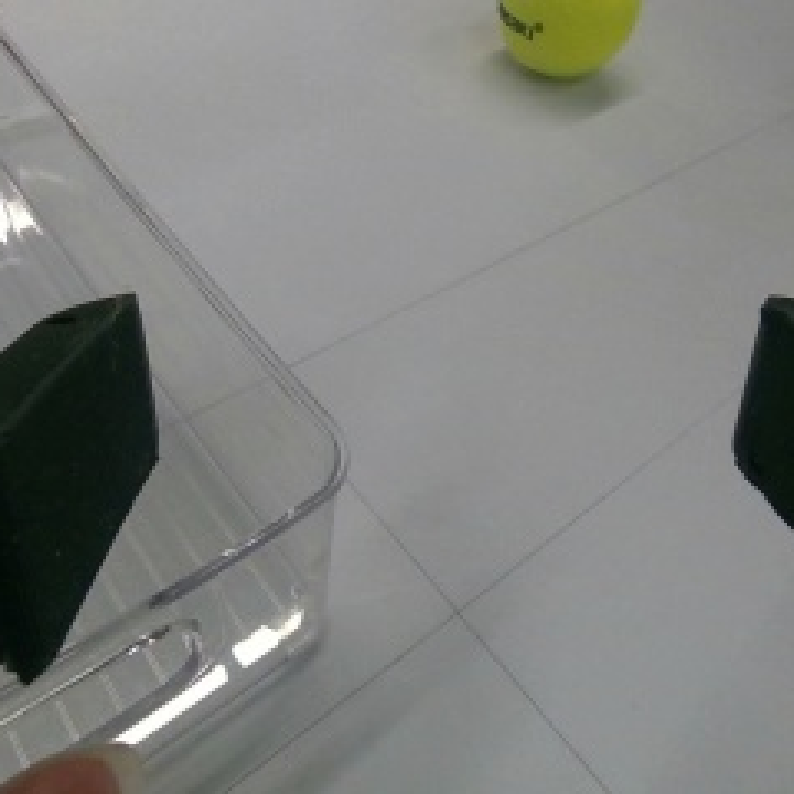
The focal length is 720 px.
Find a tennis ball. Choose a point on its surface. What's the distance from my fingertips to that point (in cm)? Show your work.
Where the fingertips would meet: pixel (432, 366), depth ≈ 10.8 cm
Tennis ball: pixel (547, 47), depth ≈ 32.8 cm
Forward = object depth - fingertip depth = 32.8 - 10.8 = 22.0 cm
Right of the fingertips ≈ 6.3 cm
Down from the fingertips ≈ -15.6 cm
Distance = sqrt(forward^2 + right^2 + down^2) = sqrt(22.0^2 + 6.3^2 + (-15.6)^2) = 27.7 cm
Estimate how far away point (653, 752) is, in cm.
16.7
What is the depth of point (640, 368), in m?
0.243
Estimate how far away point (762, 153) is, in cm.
33.8
